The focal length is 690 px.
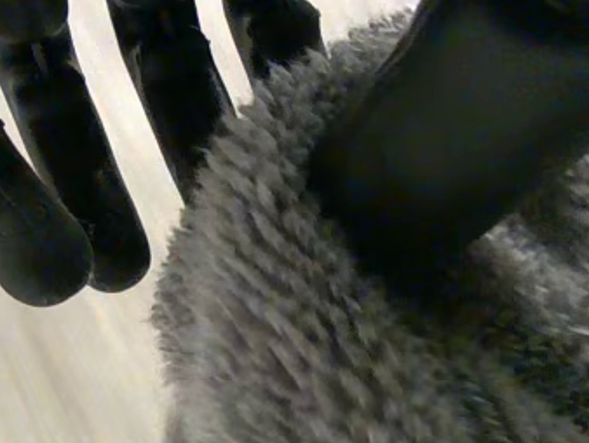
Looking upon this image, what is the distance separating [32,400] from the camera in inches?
25.09

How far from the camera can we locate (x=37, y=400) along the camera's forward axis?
63.9 cm

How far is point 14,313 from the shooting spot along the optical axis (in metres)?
0.656

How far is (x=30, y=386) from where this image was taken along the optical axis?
64.1 centimetres

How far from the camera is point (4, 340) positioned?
0.643m

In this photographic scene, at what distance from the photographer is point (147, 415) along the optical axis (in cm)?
68.3
